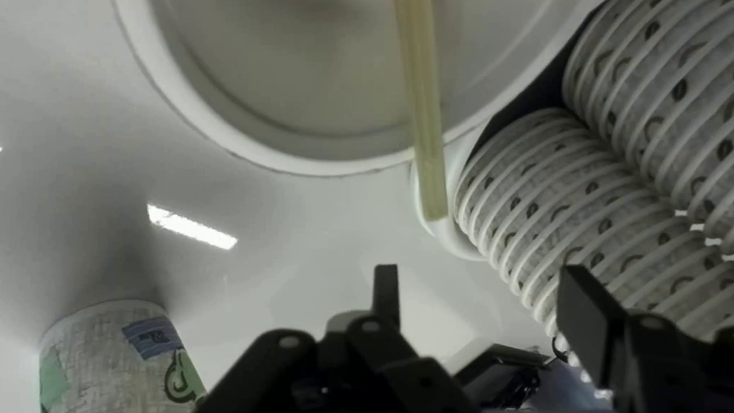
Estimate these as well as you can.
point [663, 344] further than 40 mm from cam Yes.
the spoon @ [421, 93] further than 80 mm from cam Yes.
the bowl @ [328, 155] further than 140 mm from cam Yes.
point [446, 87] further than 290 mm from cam No.
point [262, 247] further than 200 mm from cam Yes.
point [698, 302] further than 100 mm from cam Yes.
